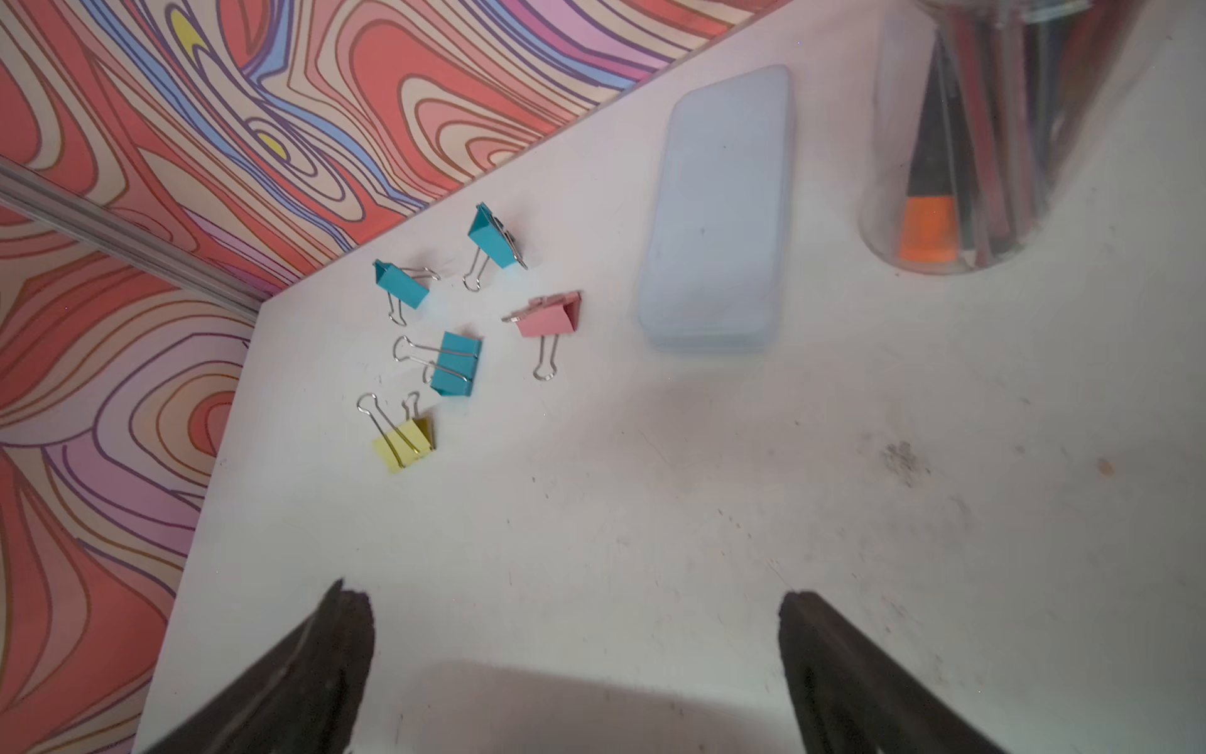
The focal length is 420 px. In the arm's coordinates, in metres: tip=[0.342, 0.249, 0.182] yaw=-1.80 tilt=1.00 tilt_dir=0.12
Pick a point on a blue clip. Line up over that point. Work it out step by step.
Blue clip: pixel (492, 237)
Going straight down, the gripper lands at: (728, 605)
Gap right in the picture ~ -0.163 m
Gap up in the picture ~ 0.277 m
Picture right, in the arm's axes = (cos(yaw), sin(yaw)) = (cos(-1.80), sin(-1.80)) = (-0.227, -0.974)
Picture up, in the arm's axes = (-sin(yaw), cos(yaw)) = (0.974, -0.227)
Move = gap right * picture right + gap up * picture up = -0.163 * (-0.227, -0.974) + 0.277 * (0.974, -0.227) = (0.307, 0.096) m
Target = tip + move = (0.342, 0.249) + (0.307, 0.096) = (0.649, 0.345) m
Length of the move = sqrt(0.307**2 + 0.096**2) = 0.322 m
Lined up to begin with (within 0.02 m)? 0.322 >= 0.02, so no
